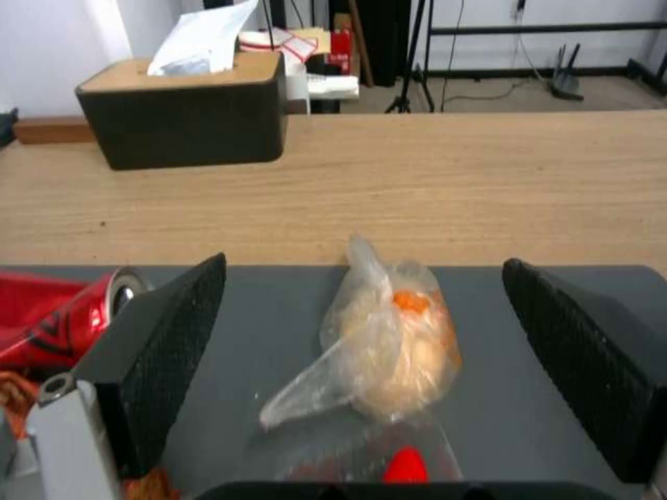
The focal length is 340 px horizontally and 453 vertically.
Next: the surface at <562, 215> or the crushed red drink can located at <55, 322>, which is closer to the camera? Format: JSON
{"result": "crushed red drink can located at <55, 322>"}

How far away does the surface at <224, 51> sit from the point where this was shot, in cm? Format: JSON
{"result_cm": 41.0}

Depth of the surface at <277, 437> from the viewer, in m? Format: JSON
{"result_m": 0.222}

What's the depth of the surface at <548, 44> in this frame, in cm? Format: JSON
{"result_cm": 231.1}

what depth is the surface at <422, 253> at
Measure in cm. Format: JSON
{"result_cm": 32.5}

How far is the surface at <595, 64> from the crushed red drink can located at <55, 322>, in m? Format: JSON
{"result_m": 3.163}

